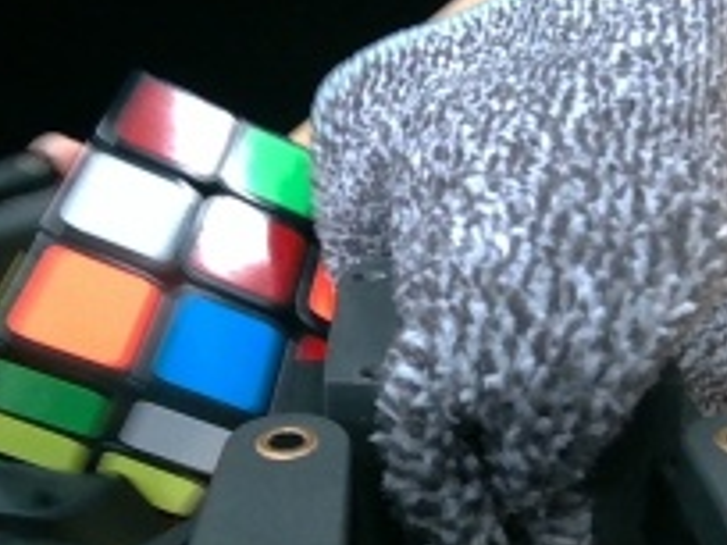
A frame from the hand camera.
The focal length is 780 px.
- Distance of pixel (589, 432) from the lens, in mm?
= 72
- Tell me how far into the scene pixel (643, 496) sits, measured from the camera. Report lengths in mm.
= 76
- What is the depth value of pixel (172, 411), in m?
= 0.133
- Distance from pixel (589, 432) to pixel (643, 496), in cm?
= 1.1
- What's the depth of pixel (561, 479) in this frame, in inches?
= 2.9
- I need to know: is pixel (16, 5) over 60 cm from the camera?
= yep
